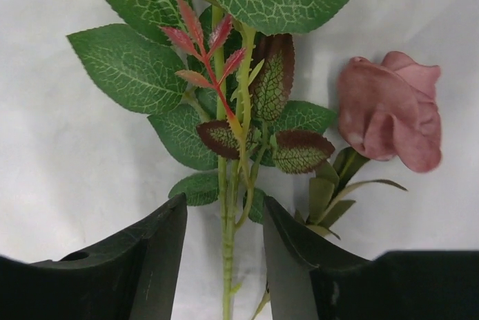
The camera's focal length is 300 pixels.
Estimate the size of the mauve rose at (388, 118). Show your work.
Physical span ≈ 4.1 cm
Edges: (388, 53), (389, 159)
Apparent span = √((389 - 388)² + (159 - 53)²) = 106 px
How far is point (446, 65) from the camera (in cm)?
12.8
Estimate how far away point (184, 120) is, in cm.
14.4
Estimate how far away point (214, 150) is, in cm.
12.6
